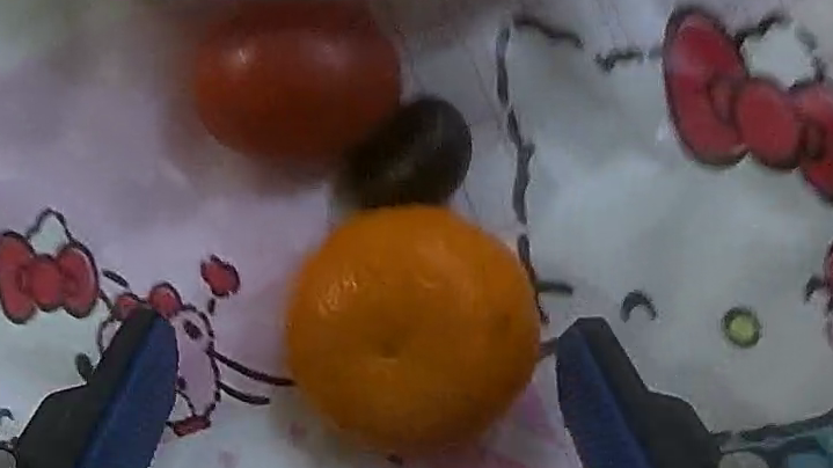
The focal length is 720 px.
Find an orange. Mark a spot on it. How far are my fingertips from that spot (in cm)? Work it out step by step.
Where the fingertips would meet: at (363, 331), depth ≈ 13.1 cm
Orange: at (415, 319), depth ≈ 11.4 cm
Forward = object depth - fingertip depth = 11.4 - 13.1 = -1.7 cm
Right of the fingertips ≈ 0.8 cm
Down from the fingertips ≈ -0.6 cm
Straight-line distance = sqrt(forward^2 + right^2 + down^2) = sqrt((-1.7)^2 + 0.8^2 + (-0.6)^2) = 2.0 cm
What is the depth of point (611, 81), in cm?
15.1
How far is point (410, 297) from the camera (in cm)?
11.5
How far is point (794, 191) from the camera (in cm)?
14.3
